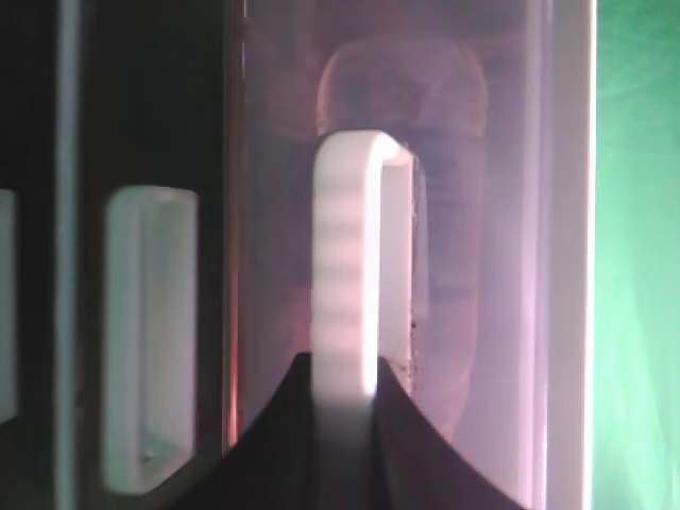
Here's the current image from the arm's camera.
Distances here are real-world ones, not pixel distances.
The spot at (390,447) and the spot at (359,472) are 1.9 centimetres apart.
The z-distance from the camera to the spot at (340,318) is 9.6 centimetres.
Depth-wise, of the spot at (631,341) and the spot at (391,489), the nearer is the spot at (391,489).
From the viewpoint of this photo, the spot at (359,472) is 9.4 centimetres away.
